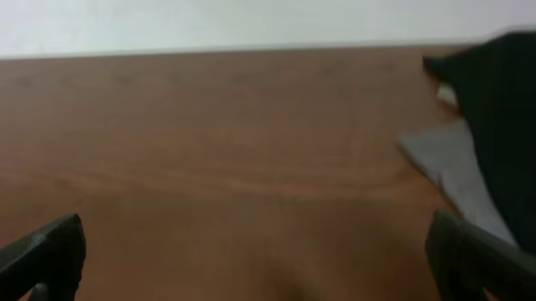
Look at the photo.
**Question:** What's the distance between the gripper's fingertips and the black fabric @ column 524, row 79?
**Answer:** 404 millimetres.

**Question:** Is the tool tip left of the grey garment @ column 438, row 147? Return a boolean.
**Answer:** True

**Question:** remaining TCP advance to the grey garment @ column 438, row 147?
**Answer:** 222 millimetres.

